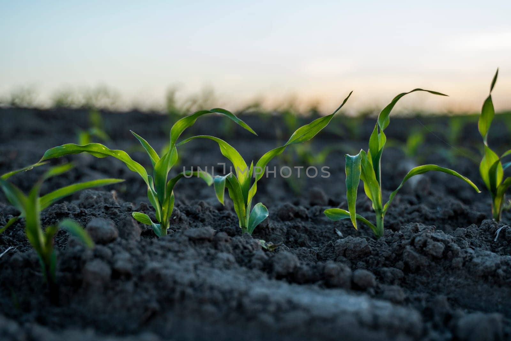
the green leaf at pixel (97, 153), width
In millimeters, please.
12
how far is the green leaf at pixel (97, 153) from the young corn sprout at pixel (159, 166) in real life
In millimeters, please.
70
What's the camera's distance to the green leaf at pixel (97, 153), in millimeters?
587
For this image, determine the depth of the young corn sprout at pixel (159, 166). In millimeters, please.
566
